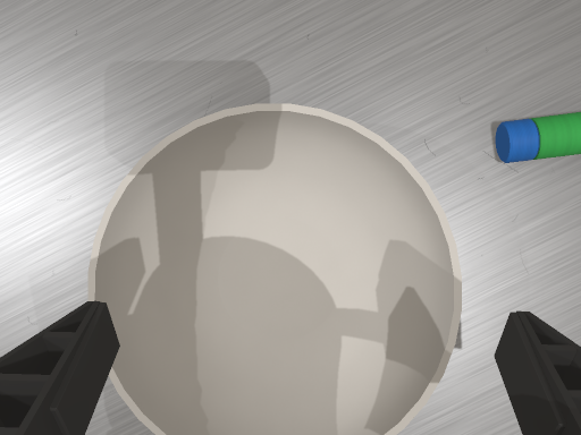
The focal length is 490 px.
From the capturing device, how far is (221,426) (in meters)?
0.213

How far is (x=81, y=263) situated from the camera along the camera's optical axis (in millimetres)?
245

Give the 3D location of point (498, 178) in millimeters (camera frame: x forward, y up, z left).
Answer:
(233, 19, -99)

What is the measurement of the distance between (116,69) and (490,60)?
18.3 cm

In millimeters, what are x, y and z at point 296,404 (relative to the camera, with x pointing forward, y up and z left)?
(222, -85, -3)

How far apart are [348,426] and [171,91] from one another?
17.6 cm

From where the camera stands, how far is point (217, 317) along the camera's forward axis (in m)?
0.236

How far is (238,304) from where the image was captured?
9.29 inches

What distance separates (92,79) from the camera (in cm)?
24.6

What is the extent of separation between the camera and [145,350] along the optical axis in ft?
0.713

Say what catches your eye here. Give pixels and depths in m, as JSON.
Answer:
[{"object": "bowl", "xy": [277, 279], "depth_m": 0.235}]

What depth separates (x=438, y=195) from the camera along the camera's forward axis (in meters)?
0.235

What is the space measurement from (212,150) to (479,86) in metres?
0.130

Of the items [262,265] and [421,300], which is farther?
[262,265]

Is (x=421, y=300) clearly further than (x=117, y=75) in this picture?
No

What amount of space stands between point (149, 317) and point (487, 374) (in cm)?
16.0

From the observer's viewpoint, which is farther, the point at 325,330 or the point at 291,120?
the point at 325,330

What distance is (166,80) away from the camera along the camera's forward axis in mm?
243
